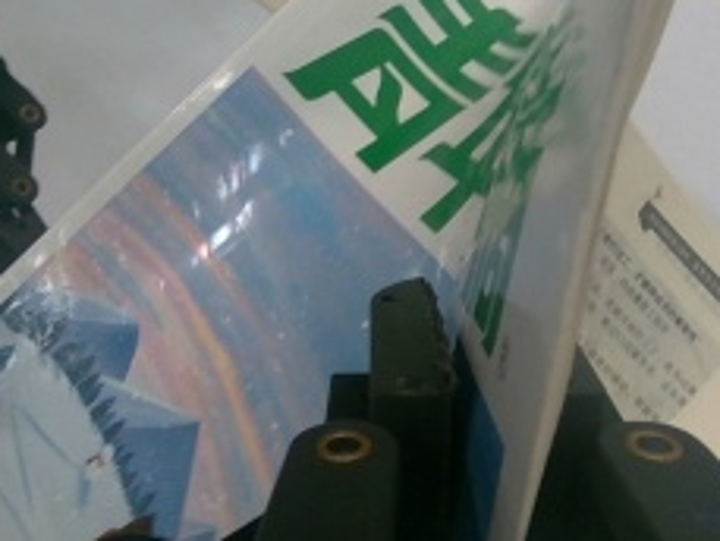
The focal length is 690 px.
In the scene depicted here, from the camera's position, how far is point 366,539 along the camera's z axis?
0.058 meters

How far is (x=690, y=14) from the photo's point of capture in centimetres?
31.6

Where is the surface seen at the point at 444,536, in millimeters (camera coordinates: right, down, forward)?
(10, 32, 81)

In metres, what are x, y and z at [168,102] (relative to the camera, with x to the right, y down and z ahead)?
(-0.080, -0.070, 0.293)

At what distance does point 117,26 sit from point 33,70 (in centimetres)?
4.1

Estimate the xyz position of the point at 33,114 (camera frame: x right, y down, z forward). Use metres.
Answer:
(-0.102, -0.048, 0.220)

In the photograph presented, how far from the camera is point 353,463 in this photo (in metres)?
0.069

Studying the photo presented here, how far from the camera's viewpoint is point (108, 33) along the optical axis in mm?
313

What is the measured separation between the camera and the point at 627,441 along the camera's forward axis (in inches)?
2.78

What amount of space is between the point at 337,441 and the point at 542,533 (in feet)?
0.087

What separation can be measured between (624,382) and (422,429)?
152mm

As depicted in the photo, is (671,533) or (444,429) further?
(444,429)

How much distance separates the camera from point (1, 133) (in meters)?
0.219

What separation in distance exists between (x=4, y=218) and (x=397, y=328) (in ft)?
0.554

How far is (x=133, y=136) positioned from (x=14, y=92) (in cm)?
7.1

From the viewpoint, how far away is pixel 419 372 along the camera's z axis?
0.279ft

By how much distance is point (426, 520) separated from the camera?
80mm

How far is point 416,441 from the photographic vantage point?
0.264 feet

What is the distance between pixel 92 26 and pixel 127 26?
15 mm
